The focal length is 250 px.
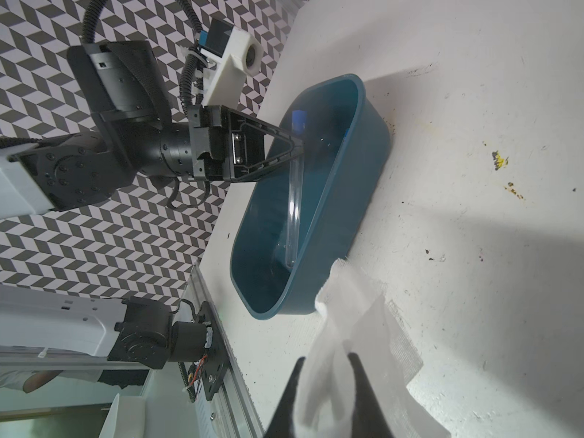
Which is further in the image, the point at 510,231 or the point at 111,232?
the point at 111,232

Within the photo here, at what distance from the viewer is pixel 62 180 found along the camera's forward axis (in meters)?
0.252

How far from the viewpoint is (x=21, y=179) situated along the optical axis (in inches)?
9.53

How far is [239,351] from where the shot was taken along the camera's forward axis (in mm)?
367

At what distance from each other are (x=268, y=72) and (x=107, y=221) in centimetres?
53.3

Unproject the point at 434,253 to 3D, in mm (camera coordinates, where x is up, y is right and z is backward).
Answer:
(-25, 109, -179)

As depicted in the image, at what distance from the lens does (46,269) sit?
56.4 centimetres

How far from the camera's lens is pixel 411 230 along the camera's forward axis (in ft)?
0.657

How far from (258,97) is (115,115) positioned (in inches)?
20.01

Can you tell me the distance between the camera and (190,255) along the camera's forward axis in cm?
68.6

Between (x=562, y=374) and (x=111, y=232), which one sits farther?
(x=111, y=232)

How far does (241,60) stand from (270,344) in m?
0.303

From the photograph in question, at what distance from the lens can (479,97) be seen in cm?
19.2

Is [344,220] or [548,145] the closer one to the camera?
[548,145]

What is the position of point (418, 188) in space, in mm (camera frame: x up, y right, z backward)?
(24, 112, -208)

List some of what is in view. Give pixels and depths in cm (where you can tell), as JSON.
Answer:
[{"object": "teal tray", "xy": [360, 170], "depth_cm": 22.3}, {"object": "white tissue", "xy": [356, 326]}]

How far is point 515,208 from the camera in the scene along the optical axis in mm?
148

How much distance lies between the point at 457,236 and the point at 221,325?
40.6cm
